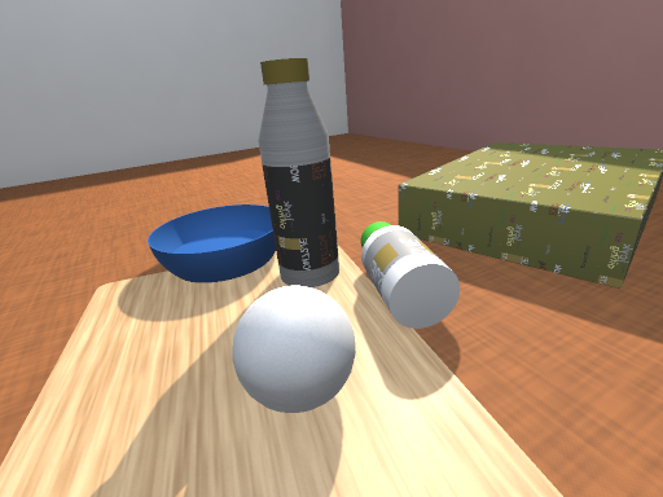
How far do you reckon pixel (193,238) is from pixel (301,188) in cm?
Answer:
16.9 cm.
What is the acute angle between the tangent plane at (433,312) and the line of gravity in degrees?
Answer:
0°.
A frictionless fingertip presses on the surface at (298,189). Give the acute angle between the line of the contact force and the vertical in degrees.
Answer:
90°.
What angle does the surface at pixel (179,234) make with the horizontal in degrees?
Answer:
70°.
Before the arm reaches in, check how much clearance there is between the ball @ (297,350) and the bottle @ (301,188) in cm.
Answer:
7.2 cm.
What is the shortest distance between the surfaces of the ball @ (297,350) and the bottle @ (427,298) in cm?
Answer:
3.5 cm.
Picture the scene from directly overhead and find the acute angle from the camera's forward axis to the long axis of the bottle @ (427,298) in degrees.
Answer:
8°.
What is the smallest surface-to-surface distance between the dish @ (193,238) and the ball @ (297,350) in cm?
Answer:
9.8 cm.
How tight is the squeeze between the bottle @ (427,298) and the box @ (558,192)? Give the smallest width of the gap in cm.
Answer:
4.7 cm.
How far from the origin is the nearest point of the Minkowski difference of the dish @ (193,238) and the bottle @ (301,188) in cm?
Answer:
0.8 cm.
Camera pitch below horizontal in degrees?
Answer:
25°.
